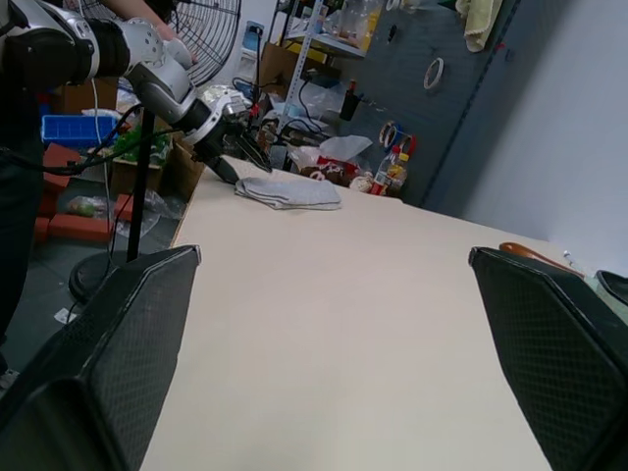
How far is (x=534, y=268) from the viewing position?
3.12 inches

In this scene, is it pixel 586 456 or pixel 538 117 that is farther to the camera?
pixel 538 117

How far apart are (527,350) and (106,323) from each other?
0.079 m

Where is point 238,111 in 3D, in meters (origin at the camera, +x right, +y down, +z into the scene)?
(-0.100, -0.158, 0.512)

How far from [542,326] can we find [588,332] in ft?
0.037

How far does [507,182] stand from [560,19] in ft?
1.399

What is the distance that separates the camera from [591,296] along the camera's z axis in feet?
0.223

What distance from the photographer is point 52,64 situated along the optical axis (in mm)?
336

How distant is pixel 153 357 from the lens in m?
0.072

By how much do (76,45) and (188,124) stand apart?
146mm

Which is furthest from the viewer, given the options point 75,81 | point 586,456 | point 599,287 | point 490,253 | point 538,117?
point 538,117

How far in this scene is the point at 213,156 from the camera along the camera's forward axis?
515 millimetres

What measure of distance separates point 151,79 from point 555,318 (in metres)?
0.472

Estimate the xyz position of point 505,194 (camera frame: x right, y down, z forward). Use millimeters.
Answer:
(512, -94, 1020)

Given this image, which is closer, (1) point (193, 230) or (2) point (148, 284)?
(2) point (148, 284)

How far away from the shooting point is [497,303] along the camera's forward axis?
0.091 meters

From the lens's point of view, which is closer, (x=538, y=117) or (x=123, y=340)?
(x=123, y=340)

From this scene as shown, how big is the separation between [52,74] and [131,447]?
0.385 meters

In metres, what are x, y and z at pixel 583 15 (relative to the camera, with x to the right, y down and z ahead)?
(0.643, -0.511, 0.908)

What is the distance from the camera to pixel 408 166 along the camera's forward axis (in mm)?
1212

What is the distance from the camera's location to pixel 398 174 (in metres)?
1.173

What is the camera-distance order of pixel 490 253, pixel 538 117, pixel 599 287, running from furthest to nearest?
pixel 538 117, pixel 599 287, pixel 490 253

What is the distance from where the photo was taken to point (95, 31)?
36.9 cm
